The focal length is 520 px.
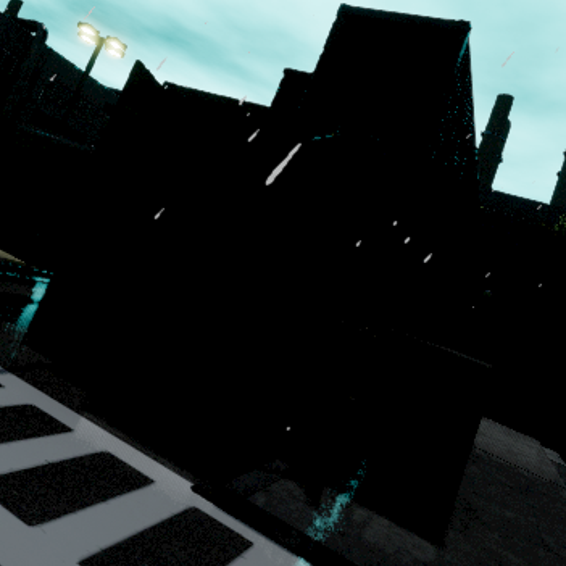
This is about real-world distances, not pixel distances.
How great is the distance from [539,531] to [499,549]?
2310 mm

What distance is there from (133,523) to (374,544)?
2911mm

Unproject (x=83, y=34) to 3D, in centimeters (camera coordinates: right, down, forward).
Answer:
(-917, -1155, 2288)

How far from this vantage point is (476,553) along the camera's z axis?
765 cm

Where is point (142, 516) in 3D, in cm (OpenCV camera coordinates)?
(-144, 236, 587)

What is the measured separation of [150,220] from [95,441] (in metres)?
4.55

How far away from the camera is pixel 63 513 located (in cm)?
541

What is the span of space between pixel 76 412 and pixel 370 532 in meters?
4.38

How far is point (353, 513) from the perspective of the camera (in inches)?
291

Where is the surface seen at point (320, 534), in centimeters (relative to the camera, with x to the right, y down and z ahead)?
(45, 282, 640)

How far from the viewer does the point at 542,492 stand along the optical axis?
13.3m

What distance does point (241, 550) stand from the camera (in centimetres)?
595

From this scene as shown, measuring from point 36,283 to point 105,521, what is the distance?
1300 centimetres

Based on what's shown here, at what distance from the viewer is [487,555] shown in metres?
7.75

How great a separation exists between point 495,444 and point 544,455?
3.25m

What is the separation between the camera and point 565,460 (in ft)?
70.4

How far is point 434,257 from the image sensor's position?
10.5 metres

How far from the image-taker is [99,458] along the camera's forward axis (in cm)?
678
